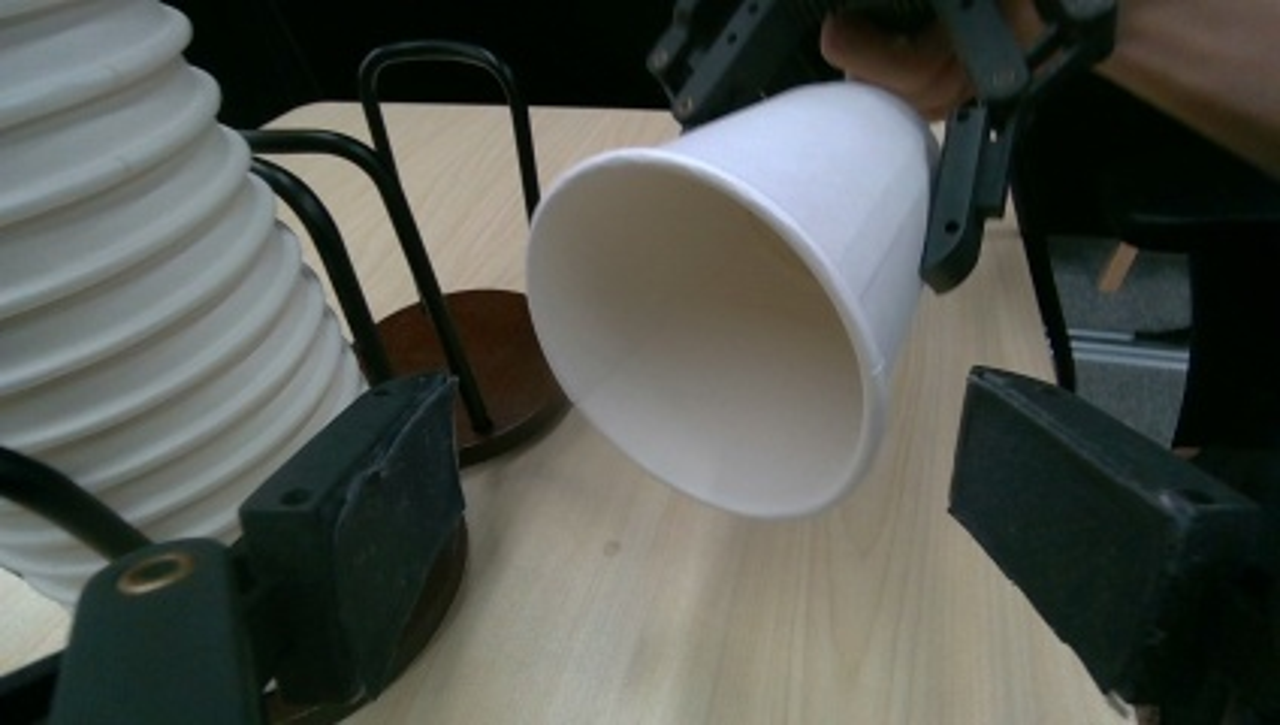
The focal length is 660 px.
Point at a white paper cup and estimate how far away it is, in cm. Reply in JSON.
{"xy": [732, 397], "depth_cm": 17.3}
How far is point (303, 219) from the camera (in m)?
0.16
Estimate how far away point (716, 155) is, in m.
0.12
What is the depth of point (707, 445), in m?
0.17
